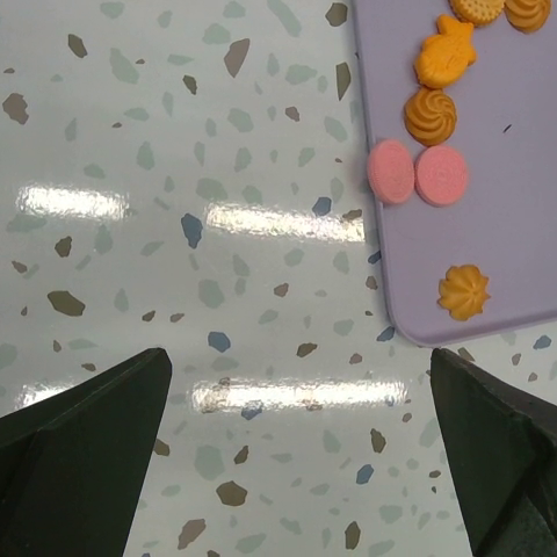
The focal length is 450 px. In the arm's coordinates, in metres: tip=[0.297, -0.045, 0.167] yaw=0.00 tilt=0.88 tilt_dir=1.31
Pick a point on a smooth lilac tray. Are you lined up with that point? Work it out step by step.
Smooth lilac tray: pixel (530, 221)
Going straight down, the gripper lands at: (234, 318)
Error right in the picture ~ 0.240 m
Error up in the picture ~ 0.076 m
Picture right, in the arm's axes = (cos(yaw), sin(yaw)) = (cos(0.00), sin(0.00)) = (1.000, 0.000)
Picture up, in the arm's axes = (-sin(yaw), cos(yaw)) = (0.000, 1.000)
Move = error right * picture right + error up * picture up = 0.240 * (1.000, 0.000) + 0.076 * (0.000, 1.000) = (0.240, 0.076) m
New position = tip + move = (0.297, -0.045) + (0.240, 0.076) = (0.537, 0.031) m
Length of the move = sqrt(0.240**2 + 0.076**2) = 0.252 m
Lined up (within 0.02 m)? 0.252 >= 0.02, so no
